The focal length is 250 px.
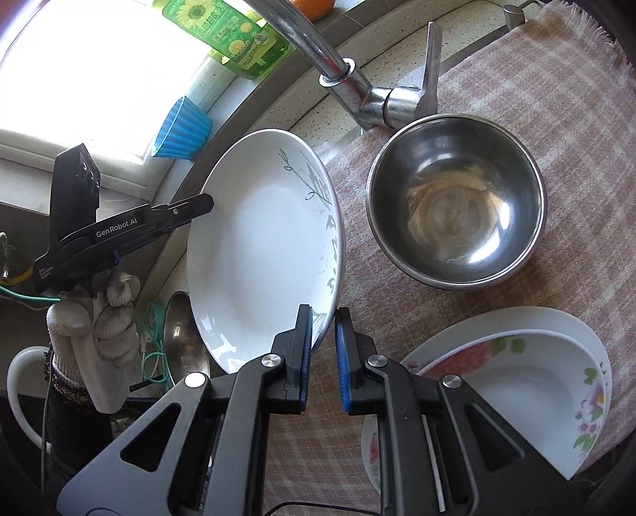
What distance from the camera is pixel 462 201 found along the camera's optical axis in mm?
149

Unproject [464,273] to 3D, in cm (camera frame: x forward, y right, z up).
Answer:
(12.3, 8.3, -1.3)

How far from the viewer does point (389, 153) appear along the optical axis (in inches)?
5.73

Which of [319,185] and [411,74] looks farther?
[411,74]

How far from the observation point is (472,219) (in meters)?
0.144

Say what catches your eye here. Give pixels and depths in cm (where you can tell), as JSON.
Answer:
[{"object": "glossy white plate", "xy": [262, 254], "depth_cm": 18.2}, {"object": "chrome faucet", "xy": [358, 91], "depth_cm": 17.4}, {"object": "round steel bowl", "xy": [457, 203], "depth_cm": 15.0}, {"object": "checked woven cloth", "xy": [537, 119]}]

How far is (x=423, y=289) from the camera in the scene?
17.1cm

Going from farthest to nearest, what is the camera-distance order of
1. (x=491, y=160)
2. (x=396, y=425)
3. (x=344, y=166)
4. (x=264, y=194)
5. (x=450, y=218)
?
1. (x=344, y=166)
2. (x=264, y=194)
3. (x=450, y=218)
4. (x=491, y=160)
5. (x=396, y=425)

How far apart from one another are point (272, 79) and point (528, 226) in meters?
0.336

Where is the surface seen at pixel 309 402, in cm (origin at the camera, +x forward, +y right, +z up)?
(21.1, -1.0, -15.1)

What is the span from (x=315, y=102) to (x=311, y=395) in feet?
1.239

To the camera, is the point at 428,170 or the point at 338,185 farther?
the point at 338,185

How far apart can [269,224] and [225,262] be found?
6.5 cm

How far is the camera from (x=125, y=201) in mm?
405

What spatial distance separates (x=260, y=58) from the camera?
0.810 ft

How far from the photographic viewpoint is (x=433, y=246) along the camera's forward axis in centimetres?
15.3

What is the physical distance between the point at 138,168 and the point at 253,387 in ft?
1.778

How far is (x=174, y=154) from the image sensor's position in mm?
317
